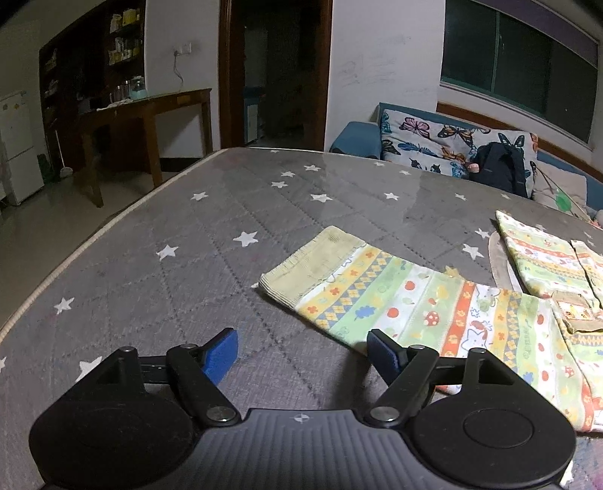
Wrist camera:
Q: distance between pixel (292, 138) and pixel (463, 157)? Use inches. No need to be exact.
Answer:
93 in
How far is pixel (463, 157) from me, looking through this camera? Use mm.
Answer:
1459 mm
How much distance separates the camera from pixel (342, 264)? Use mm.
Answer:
225 mm
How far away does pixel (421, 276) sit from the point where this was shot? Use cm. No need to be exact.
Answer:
22 cm
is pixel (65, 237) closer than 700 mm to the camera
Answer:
No
